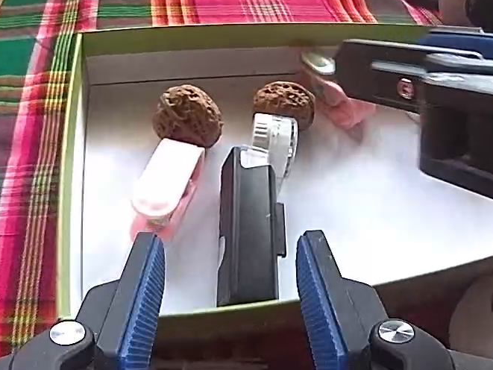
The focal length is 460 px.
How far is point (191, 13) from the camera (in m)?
0.300
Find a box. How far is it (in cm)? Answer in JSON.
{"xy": [405, 232], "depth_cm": 19.4}
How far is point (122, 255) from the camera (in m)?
0.175
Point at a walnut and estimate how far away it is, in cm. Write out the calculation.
Location: (185, 114)
Edge pixels: (156, 107), (221, 121)
Apparent size = sqrt((221 - 156)^2 + (121 - 107)^2) = 66 px
True size ≈ 3.0 cm
Distance from the camera = focal length * true size / apparent size = 460 * 3.0 / 66 = 20.9 cm
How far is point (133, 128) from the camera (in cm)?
22.2
